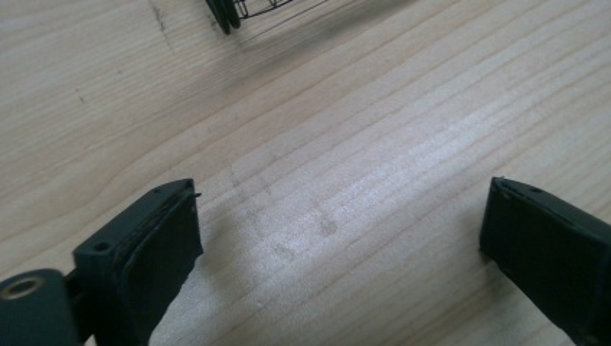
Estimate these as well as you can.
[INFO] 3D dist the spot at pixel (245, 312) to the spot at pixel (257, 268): 0.015 metres
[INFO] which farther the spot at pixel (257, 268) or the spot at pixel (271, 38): the spot at pixel (271, 38)
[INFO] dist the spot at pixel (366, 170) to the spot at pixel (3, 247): 0.149 metres
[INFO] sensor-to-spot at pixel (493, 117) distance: 0.127 metres
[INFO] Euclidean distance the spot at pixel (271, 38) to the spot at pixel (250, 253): 0.099 metres
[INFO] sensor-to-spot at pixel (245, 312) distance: 0.110 metres
